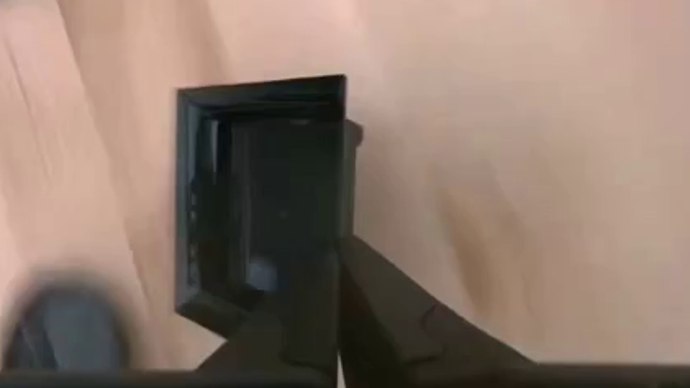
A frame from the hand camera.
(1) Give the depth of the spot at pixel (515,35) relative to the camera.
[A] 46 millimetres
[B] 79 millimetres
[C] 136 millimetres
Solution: C
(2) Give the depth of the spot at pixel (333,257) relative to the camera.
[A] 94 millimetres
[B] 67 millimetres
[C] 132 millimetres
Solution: A
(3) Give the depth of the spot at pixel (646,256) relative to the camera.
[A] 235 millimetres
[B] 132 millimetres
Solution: B
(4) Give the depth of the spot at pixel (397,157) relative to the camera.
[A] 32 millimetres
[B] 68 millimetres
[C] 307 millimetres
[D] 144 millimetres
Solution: D
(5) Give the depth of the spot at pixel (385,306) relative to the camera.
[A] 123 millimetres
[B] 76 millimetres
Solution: B
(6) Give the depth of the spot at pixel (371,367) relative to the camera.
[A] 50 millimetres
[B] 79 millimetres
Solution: B
